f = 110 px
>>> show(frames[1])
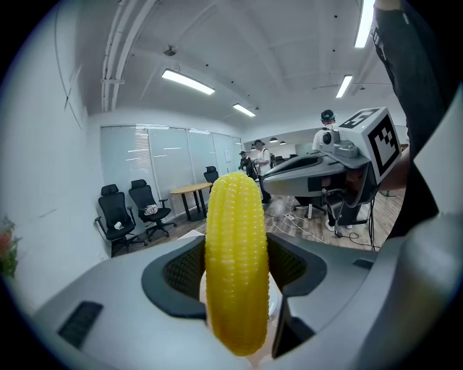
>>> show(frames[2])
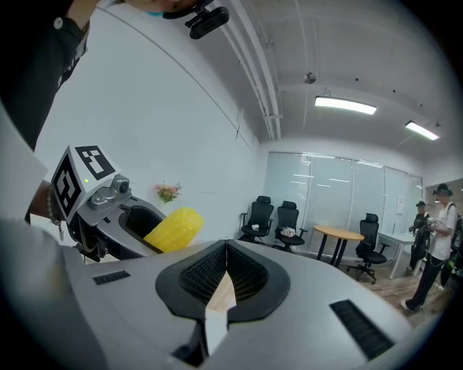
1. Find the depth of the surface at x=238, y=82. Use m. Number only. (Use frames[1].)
2.68
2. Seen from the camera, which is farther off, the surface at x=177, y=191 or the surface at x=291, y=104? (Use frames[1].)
surface at x=291, y=104
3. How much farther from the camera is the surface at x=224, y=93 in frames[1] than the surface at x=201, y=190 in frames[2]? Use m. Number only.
1.75
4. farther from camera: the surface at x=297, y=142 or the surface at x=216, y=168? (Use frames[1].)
surface at x=297, y=142
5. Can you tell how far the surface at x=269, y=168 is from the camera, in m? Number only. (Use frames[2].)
2.59
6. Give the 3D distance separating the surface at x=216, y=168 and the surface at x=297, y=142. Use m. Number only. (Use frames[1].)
4.31
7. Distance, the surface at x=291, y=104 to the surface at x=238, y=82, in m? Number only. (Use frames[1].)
2.34
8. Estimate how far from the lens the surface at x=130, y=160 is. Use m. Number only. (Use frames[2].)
0.52
